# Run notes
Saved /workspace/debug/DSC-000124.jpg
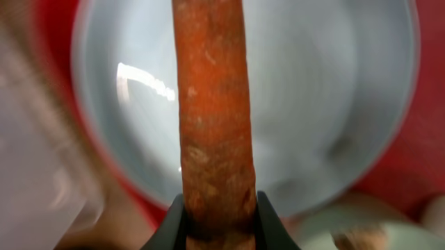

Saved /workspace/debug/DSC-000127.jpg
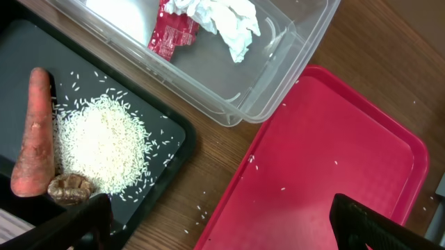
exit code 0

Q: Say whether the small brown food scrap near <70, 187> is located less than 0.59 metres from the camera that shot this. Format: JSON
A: {"result": true}
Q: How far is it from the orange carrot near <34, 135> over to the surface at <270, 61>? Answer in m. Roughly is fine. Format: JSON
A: {"result_m": 0.31}
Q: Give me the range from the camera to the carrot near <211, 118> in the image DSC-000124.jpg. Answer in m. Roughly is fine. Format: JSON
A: {"result_m": 0.07}
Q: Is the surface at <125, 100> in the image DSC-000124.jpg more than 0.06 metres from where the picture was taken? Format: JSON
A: {"result": true}
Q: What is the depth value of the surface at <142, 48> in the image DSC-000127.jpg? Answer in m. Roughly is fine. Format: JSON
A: {"result_m": 0.20}
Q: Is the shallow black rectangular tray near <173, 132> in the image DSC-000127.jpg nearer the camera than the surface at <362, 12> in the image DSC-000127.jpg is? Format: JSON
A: {"result": true}
